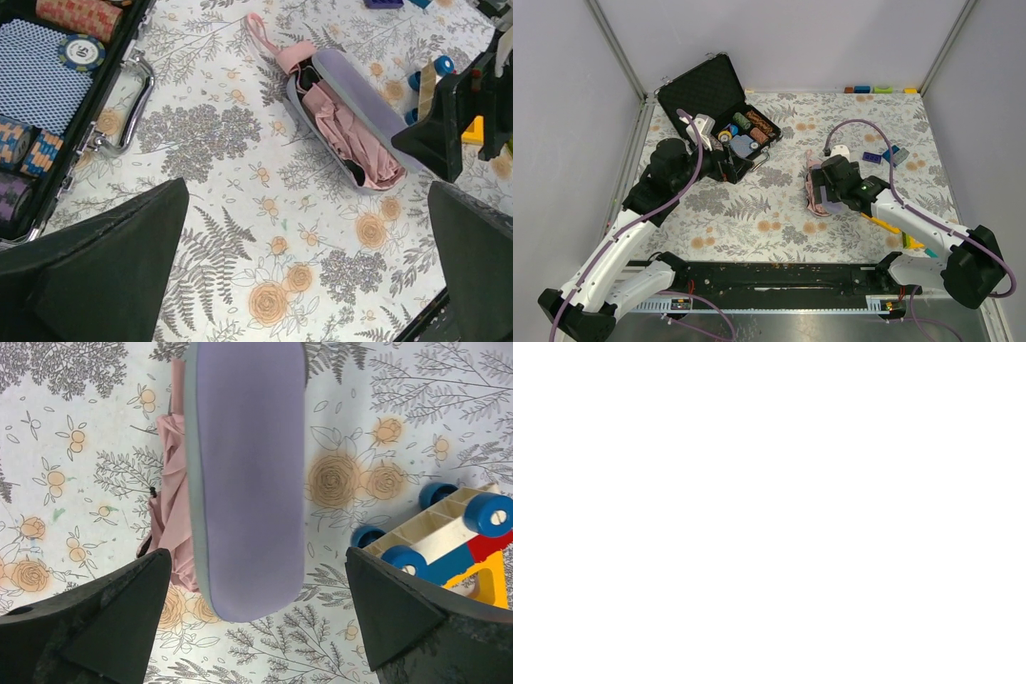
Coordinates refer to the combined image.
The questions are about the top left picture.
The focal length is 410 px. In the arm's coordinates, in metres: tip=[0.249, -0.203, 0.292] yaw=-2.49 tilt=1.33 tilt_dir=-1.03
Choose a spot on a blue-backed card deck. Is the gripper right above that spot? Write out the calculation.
Blue-backed card deck: pixel (15, 72)
Going straight down, the gripper lands at: (186, 275)
Error right in the picture ~ -0.172 m
Error up in the picture ~ 0.157 m
Picture right, in the arm's axes = (cos(yaw), sin(yaw)) = (cos(-2.49), sin(-2.49)) = (-0.795, -0.606)
Picture up, in the arm's axes = (-sin(yaw), cos(yaw)) = (0.606, -0.795)
Move = error right * picture right + error up * picture up = -0.172 * (-0.795, -0.606) + 0.157 * (0.606, -0.795) = (0.232, -0.021) m
New position = tip + move = (0.249, -0.203) + (0.232, -0.021) = (0.481, -0.224) m
Length of the move = sqrt(0.232**2 + (-0.021)**2) = 0.233 m
Lined up (within 0.02 m)? 0.233 >= 0.02, so no
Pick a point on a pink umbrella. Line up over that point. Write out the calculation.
Pink umbrella: pixel (349, 130)
Going straight down, the gripper lands at: (186, 275)
Error right in the picture ~ 0.146 m
Error up in the picture ~ 0.153 m
Picture right, in the arm's axes = (cos(yaw), sin(yaw)) = (cos(-2.49), sin(-2.49)) = (-0.795, -0.606)
Picture up, in the arm's axes = (-sin(yaw), cos(yaw)) = (0.606, -0.795)
Move = error right * picture right + error up * picture up = 0.146 * (-0.795, -0.606) + 0.153 * (0.606, -0.795) = (-0.023, -0.210) m
New position = tip + move = (0.249, -0.203) + (-0.023, -0.210) = (0.226, -0.413) m
Length of the move = sqrt((-0.023)**2 + (-0.210)**2) = 0.211 m
Lined up to begin with (within 0.02 m)? 0.211 >= 0.02, so no
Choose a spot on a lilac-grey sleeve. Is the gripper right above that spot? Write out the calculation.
Lilac-grey sleeve: pixel (378, 101)
Going straight down, the gripper lands at: (186, 275)
Error right in the picture ~ 0.182 m
Error up in the picture ~ 0.196 m
Picture right, in the arm's axes = (cos(yaw), sin(yaw)) = (cos(-2.49), sin(-2.49)) = (-0.795, -0.606)
Picture up, in the arm's axes = (-sin(yaw), cos(yaw)) = (0.606, -0.795)
Move = error right * picture right + error up * picture up = 0.182 * (-0.795, -0.606) + 0.196 * (0.606, -0.795) = (-0.026, -0.266) m
New position = tip + move = (0.249, -0.203) + (-0.026, -0.266) = (0.223, -0.469) m
Length of the move = sqrt((-0.026)**2 + (-0.266)**2) = 0.267 m
Lined up (within 0.02 m)? 0.267 >= 0.02, so no
